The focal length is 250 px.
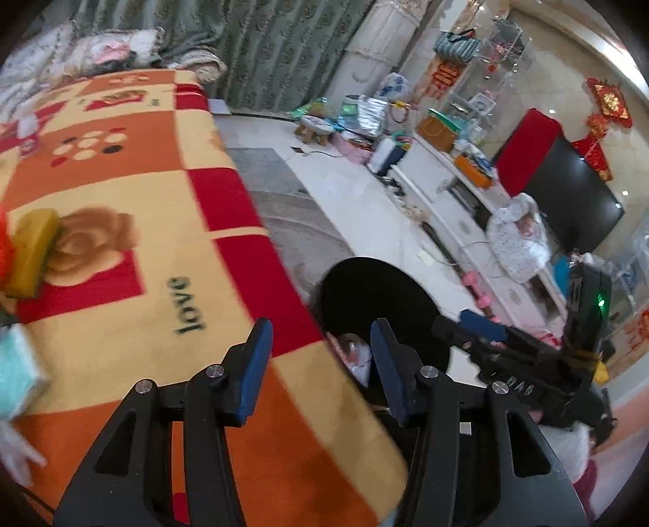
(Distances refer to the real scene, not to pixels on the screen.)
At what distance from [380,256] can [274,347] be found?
3.313 feet

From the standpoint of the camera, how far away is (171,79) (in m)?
0.51

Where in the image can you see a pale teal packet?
[18,375]

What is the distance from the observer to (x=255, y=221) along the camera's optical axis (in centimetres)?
27.5

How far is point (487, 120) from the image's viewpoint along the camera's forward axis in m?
1.28

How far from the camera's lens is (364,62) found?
156.4cm

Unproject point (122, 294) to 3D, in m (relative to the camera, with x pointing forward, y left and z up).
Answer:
(0.159, 0.165, -0.025)

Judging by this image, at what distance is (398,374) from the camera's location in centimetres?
7.8

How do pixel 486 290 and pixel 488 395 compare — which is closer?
pixel 488 395

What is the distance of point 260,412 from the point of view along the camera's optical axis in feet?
0.51

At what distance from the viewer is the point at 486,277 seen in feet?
4.06

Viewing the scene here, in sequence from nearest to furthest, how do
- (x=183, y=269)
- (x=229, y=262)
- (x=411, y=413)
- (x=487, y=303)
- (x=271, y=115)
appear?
(x=411, y=413) → (x=183, y=269) → (x=229, y=262) → (x=487, y=303) → (x=271, y=115)

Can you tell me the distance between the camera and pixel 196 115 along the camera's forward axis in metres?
0.39

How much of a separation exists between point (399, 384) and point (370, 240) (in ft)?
3.78

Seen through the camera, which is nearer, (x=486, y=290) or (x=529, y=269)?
(x=529, y=269)

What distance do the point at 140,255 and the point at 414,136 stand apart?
1.69m

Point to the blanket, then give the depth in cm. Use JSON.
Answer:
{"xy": [162, 227], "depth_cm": 21.6}

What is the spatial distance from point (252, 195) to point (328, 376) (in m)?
0.99

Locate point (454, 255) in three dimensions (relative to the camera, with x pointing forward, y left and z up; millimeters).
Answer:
(1396, -829, 62)
